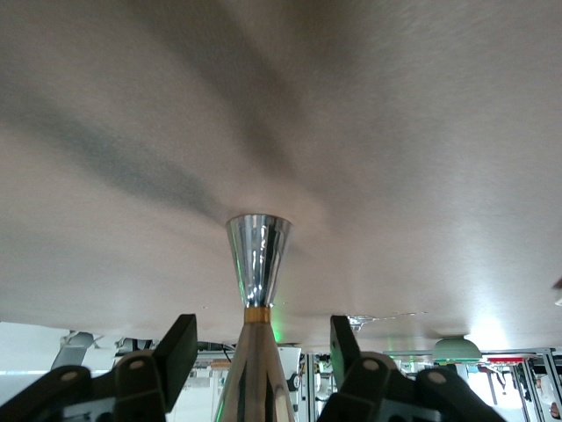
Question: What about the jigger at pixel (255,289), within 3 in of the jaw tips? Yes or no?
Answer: Yes.

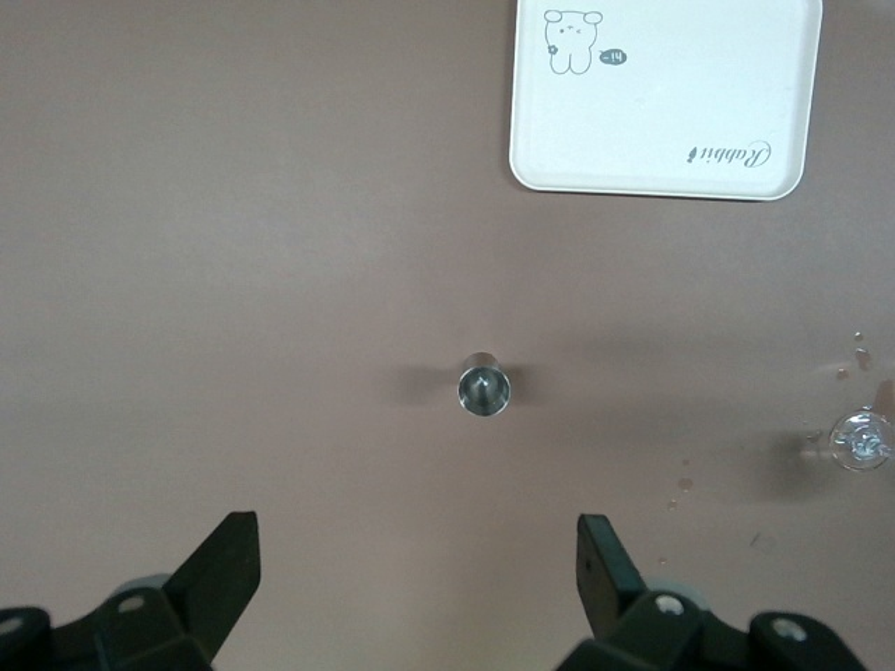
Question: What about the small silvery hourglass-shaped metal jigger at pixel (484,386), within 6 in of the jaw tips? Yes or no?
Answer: No.

